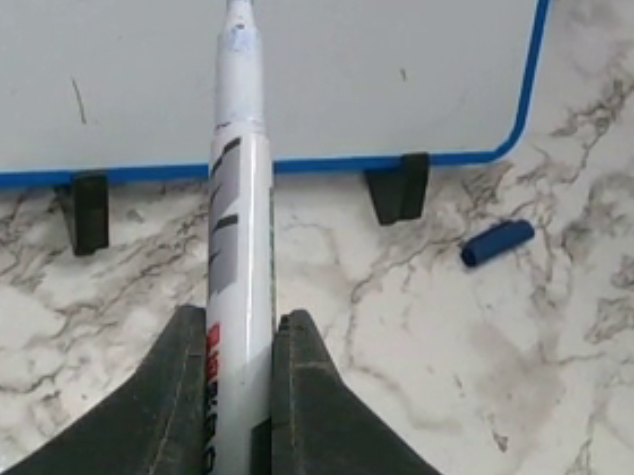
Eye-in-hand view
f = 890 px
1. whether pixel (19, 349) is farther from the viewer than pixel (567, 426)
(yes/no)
No.
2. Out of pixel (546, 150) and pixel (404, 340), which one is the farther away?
Pixel (546, 150), I'd say.
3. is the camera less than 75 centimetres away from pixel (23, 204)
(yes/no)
Yes.
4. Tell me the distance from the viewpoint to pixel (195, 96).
The depth is 34.9 centimetres.
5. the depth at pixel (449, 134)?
Depth: 40.9 centimetres.
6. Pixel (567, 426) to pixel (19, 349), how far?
roughly 24.1 centimetres
